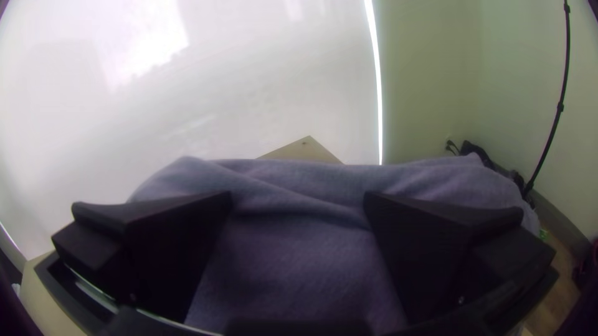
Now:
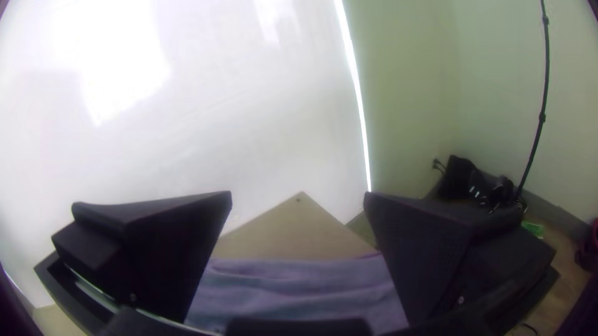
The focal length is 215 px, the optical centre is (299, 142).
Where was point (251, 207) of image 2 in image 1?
[256, 155]
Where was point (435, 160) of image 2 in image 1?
[449, 142]
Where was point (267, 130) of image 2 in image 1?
[279, 74]
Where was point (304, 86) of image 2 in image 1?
[321, 35]
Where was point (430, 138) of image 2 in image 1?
[445, 116]
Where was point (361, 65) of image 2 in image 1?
[380, 25]
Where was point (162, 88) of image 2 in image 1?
[178, 25]
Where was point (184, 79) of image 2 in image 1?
[200, 17]
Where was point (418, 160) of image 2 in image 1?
[432, 137]
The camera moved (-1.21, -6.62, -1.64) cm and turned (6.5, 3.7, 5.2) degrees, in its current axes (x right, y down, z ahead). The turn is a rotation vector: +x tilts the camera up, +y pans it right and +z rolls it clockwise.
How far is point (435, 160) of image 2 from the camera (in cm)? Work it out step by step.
Same point in image 1: (449, 142)
Lens distortion: too large to triangulate
Depth ≈ 108.6 cm
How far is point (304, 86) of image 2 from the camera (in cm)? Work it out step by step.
Same point in image 1: (321, 35)
Lens distortion: too large to triangulate
Depth ≈ 51.4 cm
